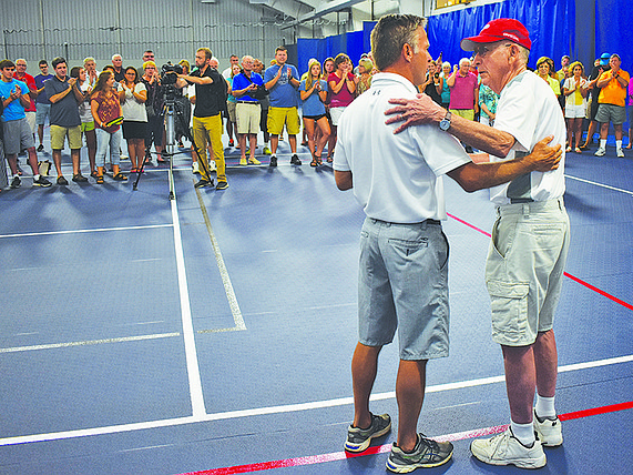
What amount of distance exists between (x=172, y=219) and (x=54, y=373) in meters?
4.11

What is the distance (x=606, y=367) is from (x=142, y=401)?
262 cm

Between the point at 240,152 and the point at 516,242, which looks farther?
the point at 240,152

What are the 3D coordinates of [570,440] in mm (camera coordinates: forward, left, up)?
(2962, -1190, -949)

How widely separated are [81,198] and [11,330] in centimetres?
495

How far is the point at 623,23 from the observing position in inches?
537

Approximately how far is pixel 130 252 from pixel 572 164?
26.7ft

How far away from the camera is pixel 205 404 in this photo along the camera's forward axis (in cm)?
345

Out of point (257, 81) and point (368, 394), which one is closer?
point (368, 394)

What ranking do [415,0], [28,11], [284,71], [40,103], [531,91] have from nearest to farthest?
[531,91], [284,71], [40,103], [415,0], [28,11]

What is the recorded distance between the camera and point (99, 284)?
5.54m

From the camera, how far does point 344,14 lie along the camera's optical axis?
2854 centimetres

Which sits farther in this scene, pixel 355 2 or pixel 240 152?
pixel 355 2

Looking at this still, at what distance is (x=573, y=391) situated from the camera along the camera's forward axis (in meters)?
3.42

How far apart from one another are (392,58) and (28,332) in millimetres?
3301

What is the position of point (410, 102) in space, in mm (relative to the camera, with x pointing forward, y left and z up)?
(2369, -349, 498)

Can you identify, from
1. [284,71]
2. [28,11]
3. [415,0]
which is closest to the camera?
[284,71]

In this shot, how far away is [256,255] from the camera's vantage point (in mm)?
6267

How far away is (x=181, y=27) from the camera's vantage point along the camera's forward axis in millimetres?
27171

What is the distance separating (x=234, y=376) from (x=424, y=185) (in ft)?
6.00

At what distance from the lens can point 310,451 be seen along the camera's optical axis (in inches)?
118

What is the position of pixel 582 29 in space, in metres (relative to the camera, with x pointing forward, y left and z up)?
(14.74, -6.22, 4.86)

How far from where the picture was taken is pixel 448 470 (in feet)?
9.20
